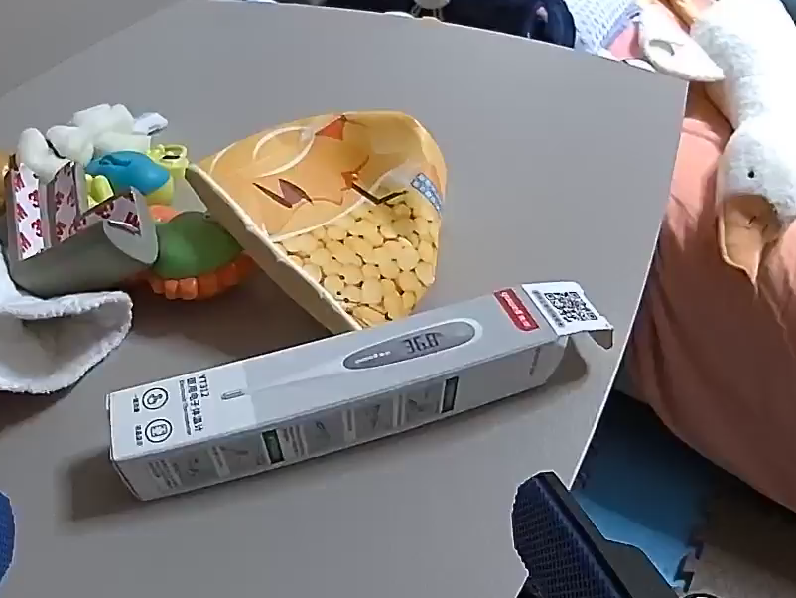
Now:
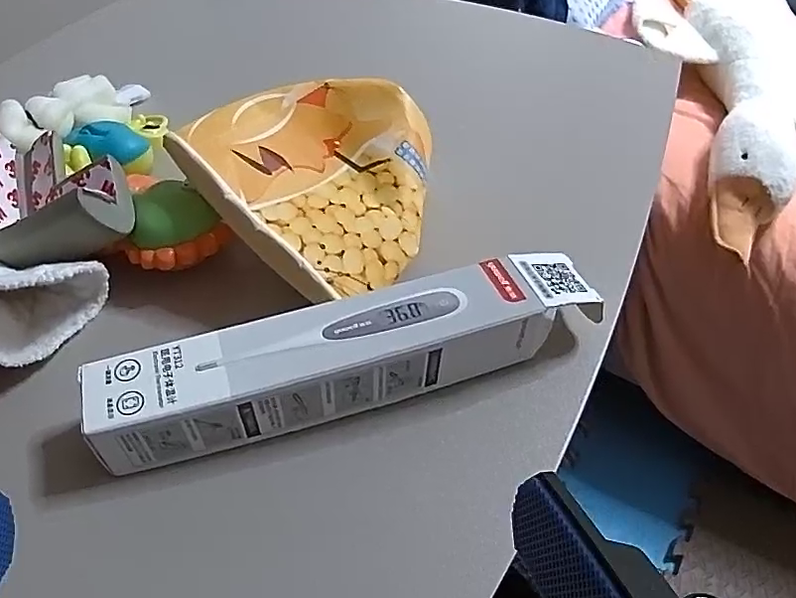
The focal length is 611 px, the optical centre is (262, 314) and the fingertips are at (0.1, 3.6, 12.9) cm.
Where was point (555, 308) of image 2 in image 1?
[567, 336]
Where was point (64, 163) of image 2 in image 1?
[86, 193]
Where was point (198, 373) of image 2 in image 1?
[224, 402]
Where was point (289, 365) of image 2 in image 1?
[312, 394]
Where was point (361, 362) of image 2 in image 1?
[381, 390]
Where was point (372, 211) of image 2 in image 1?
[390, 242]
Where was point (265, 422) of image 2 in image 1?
[288, 449]
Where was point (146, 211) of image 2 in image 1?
[169, 242]
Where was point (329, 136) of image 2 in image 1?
[347, 168]
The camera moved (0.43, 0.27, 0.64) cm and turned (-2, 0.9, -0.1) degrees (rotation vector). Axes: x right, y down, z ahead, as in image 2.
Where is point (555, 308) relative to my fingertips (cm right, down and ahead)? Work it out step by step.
Match in image 1: (567, 336)
Lens distortion: too large to triangulate
Depth by eye: about 17.1 cm
Right of the camera: about 8.9 cm
Down from the camera: about -0.2 cm
Offset = (right, down, depth) - fingertips = (8.9, -0.2, 17.1) - (0.1, 3.6, 12.9) = (8.8, -3.8, 4.2) cm
Is that point where the fingertips would close? no
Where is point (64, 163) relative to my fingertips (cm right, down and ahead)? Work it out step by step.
Match in image 1: (86, 193)
Lens distortion: too large to triangulate
Depth by eye: about 23.9 cm
Right of the camera: about -8.3 cm
Down from the camera: about -6.3 cm
Offset = (right, down, depth) - fingertips = (-8.3, -6.3, 23.9) - (0.1, 3.6, 12.9) = (-8.4, -9.9, 11.0) cm
Is that point where the fingertips would close? no
